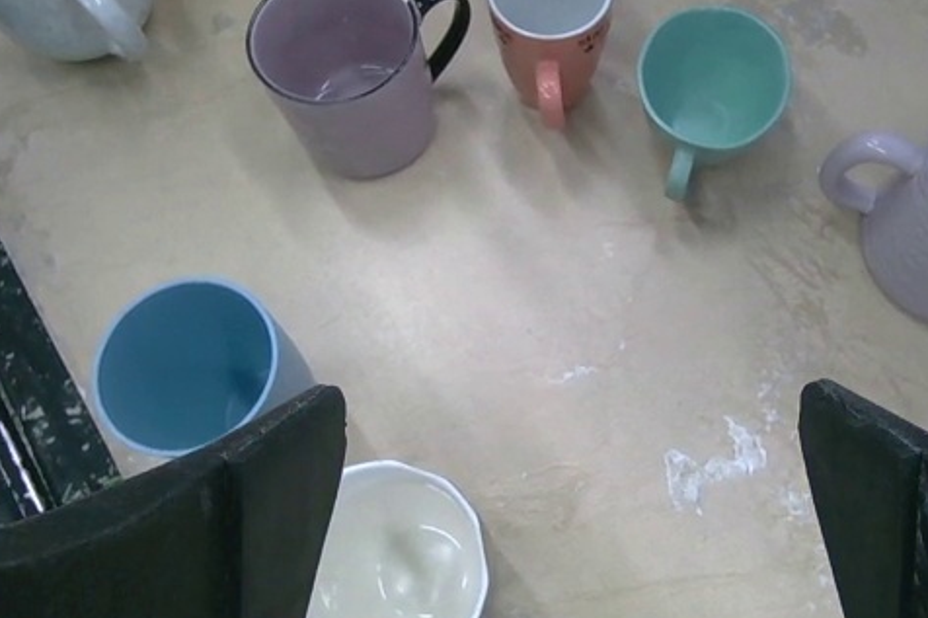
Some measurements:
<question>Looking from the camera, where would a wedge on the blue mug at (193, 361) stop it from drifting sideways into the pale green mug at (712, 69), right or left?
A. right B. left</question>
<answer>A</answer>
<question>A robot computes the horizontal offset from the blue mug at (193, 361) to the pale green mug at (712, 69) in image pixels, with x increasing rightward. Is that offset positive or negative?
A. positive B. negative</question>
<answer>A</answer>
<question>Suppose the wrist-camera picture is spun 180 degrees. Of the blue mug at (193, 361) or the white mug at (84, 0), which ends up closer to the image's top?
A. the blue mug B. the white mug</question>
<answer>A</answer>
